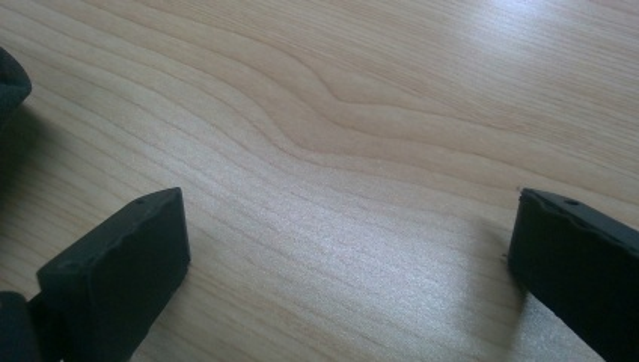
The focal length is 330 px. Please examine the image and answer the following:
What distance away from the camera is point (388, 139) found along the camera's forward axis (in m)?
0.11

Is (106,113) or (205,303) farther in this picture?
(106,113)

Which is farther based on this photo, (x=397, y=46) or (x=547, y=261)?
(x=397, y=46)

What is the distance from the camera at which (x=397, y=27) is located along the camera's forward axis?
0.14 meters

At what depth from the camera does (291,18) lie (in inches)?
5.57

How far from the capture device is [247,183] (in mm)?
107

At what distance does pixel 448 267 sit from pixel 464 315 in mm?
13

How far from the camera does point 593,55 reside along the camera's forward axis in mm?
132

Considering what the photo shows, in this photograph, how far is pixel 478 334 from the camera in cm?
8.9

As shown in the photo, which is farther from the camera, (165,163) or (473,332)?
(165,163)

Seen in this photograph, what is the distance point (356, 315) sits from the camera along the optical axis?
0.09 metres

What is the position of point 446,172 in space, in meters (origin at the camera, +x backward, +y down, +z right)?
(-0.109, -0.003, 0.043)

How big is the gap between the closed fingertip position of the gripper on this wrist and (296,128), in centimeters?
3.0

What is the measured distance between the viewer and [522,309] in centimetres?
9.1

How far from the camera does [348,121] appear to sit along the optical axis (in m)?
0.12

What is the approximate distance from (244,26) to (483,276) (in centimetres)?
13.1

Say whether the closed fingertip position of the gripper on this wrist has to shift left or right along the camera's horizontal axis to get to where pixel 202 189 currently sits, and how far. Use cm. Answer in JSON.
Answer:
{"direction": "left", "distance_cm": 4.6}

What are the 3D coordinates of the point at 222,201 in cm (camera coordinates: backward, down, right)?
(-10.4, 0.7, -3.1)

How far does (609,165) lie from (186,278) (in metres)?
0.14

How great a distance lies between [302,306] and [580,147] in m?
0.11

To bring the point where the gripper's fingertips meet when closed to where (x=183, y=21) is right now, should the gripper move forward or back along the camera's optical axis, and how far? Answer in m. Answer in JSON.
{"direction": "forward", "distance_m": 0.029}

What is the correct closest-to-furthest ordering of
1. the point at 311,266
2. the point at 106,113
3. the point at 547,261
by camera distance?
the point at 547,261 → the point at 311,266 → the point at 106,113

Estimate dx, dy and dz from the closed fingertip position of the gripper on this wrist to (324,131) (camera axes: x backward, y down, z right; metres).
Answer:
(-0.003, -0.024, -0.007)

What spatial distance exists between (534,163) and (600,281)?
58mm

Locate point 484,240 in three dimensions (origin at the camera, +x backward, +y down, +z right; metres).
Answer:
(-0.099, 0.018, 0.050)

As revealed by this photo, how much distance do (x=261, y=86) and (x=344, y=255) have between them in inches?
2.78

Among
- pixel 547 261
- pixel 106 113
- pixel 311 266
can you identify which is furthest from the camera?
pixel 106 113
